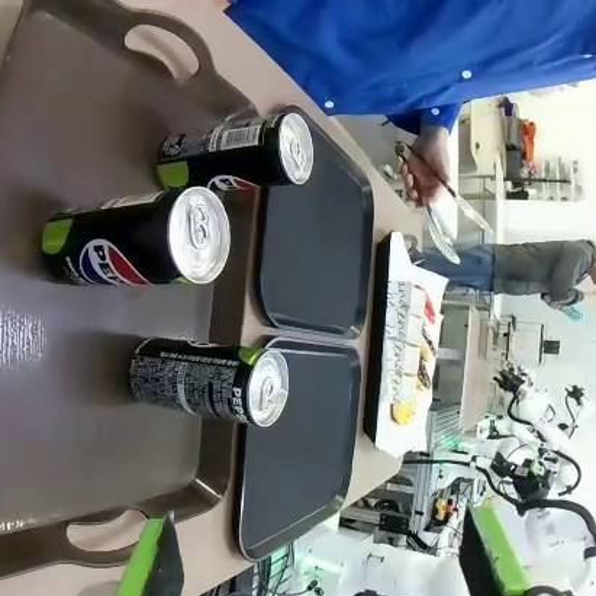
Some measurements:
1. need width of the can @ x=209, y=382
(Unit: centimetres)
about 4.9 cm
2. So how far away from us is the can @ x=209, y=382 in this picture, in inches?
about 13.4 in
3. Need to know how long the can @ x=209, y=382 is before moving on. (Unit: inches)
about 4.6 in
